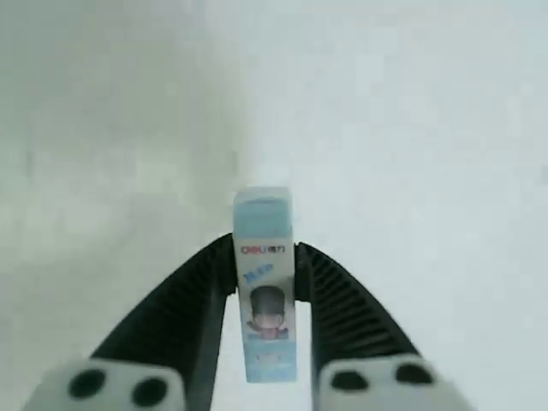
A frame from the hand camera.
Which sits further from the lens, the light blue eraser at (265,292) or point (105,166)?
point (105,166)
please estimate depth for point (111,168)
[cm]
16.6 cm
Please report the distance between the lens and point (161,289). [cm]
11.0 cm
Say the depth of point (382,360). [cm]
8.3 cm
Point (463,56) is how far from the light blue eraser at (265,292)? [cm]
14.4 cm
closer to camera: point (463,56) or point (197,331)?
point (197,331)
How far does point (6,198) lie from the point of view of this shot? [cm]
16.2 cm
